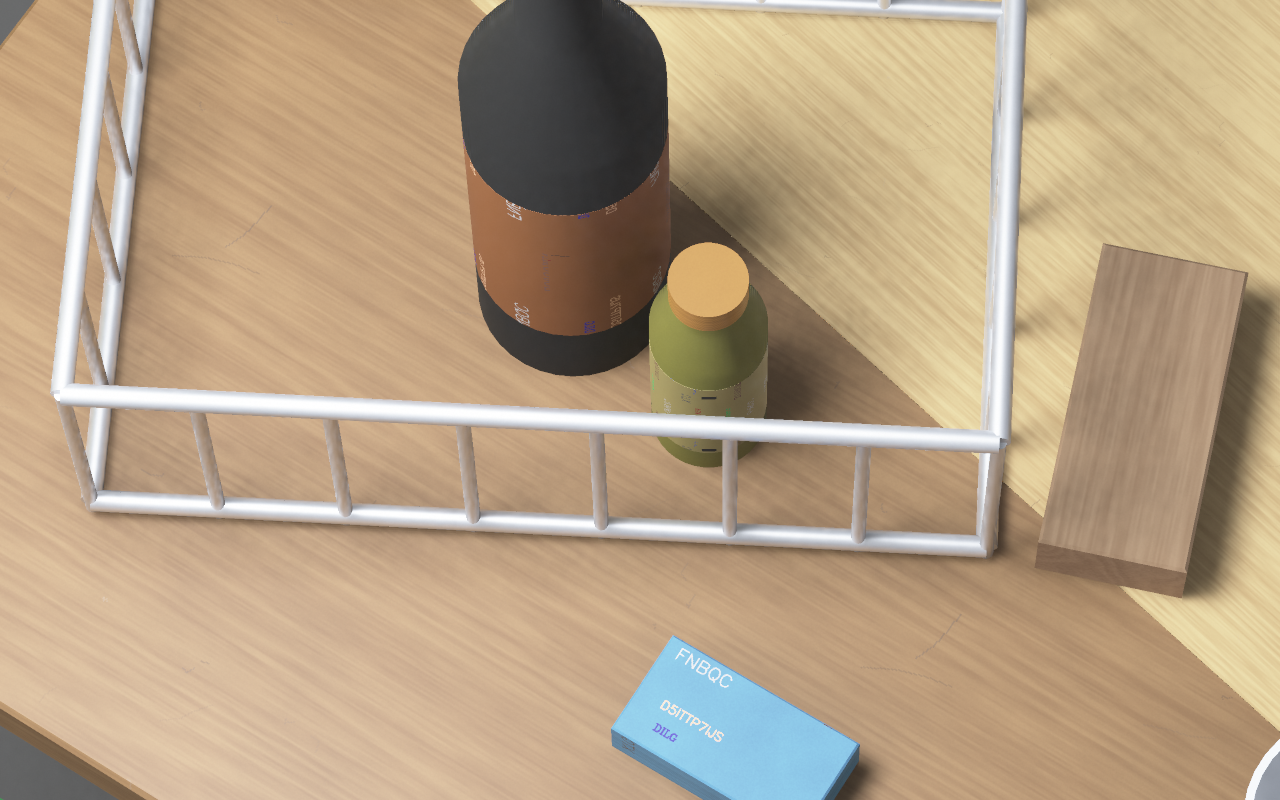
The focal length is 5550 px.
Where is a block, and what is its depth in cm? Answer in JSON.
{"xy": [1141, 421], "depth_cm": 212.3}
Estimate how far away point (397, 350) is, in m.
2.171
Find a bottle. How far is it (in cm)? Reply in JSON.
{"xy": [708, 347], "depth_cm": 205.5}
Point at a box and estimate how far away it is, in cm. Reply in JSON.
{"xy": [729, 734], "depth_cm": 208.5}
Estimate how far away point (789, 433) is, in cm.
203.1
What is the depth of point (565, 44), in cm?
194.8
